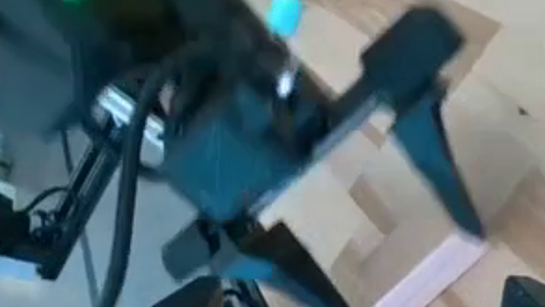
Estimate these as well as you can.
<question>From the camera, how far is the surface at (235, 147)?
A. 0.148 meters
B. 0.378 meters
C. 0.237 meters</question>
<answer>C</answer>
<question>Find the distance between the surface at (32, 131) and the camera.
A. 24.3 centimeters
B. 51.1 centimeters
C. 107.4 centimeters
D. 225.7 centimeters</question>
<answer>A</answer>
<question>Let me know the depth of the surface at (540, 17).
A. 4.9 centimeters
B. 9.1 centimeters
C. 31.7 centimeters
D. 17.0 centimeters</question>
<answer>C</answer>
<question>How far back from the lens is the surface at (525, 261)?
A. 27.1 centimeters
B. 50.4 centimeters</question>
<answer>A</answer>
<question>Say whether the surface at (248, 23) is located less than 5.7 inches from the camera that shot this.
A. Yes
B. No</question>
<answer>B</answer>
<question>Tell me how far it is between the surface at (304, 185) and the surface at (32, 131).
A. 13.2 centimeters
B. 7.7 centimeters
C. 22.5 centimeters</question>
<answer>C</answer>
